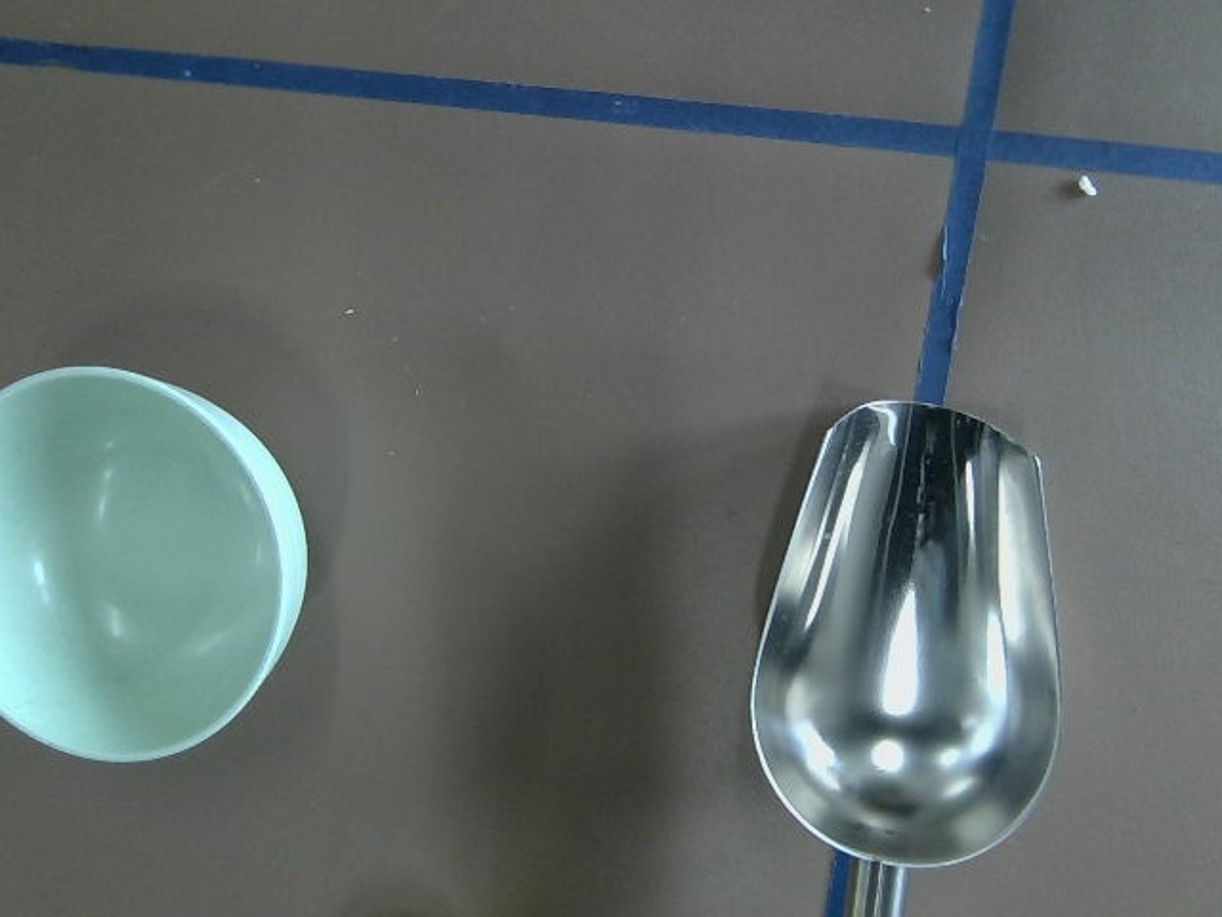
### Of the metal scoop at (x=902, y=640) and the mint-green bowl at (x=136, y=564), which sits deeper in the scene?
mint-green bowl

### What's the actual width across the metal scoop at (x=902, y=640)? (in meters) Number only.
0.098

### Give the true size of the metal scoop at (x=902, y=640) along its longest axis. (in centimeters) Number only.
15.5

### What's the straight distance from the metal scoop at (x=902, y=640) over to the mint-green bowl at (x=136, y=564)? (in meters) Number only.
0.290

